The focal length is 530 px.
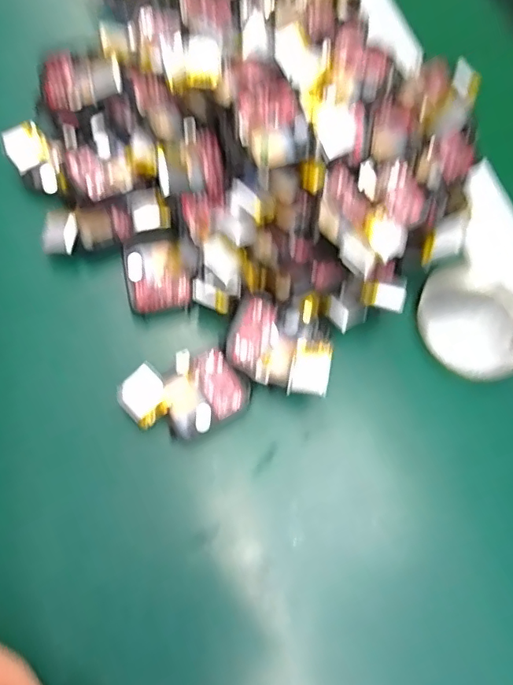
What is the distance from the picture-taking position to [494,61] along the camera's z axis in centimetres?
150.8

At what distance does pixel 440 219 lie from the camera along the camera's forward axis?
0.923 ft

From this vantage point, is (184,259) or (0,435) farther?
(184,259)

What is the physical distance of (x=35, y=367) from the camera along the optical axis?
0.284m

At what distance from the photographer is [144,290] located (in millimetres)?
293

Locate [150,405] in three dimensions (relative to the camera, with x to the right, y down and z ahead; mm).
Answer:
(-52, 31, 261)

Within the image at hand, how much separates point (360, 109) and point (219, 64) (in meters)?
0.081

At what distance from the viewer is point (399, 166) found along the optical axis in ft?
0.941

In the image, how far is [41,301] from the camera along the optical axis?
0.978 feet

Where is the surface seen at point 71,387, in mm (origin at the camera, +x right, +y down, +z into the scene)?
(-98, 24, 281)

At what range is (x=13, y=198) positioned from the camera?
12.40 inches

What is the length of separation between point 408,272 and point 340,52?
128 mm

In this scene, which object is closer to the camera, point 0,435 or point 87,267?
point 0,435

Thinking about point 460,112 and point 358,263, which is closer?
point 358,263

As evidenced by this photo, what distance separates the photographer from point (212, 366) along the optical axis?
272 millimetres

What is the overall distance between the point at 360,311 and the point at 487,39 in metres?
1.618

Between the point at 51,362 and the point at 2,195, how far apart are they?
0.109 meters

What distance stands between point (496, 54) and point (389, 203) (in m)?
1.553

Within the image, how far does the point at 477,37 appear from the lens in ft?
5.037

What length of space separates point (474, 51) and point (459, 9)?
142 mm

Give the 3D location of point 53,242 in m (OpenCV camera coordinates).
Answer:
(-0.112, -0.055, 0.291)
